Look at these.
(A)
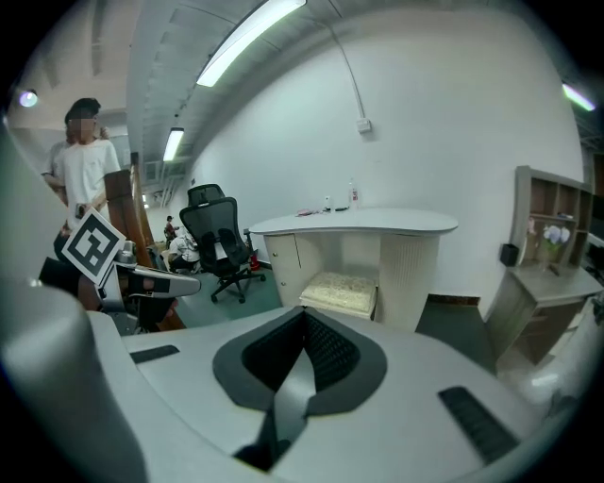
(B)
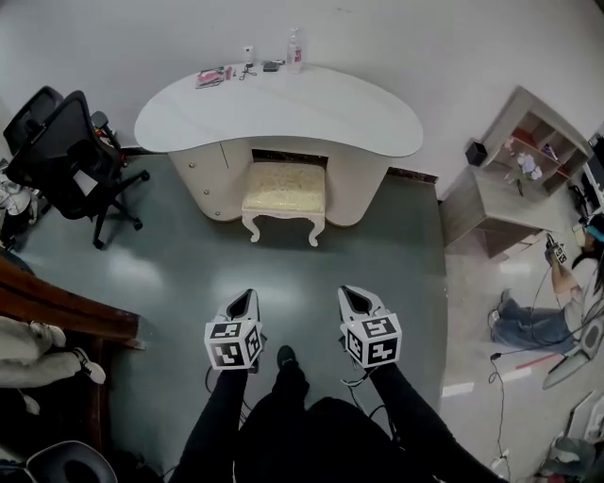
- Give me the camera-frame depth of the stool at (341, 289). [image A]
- 0.656 m
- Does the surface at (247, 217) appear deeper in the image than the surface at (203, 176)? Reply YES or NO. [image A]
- NO
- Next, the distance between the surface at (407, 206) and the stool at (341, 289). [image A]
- 0.653 m
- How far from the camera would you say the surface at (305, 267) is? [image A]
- 0.856 m
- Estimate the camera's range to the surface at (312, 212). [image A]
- 1.074 m
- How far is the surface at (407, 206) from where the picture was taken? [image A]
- 0.755 m
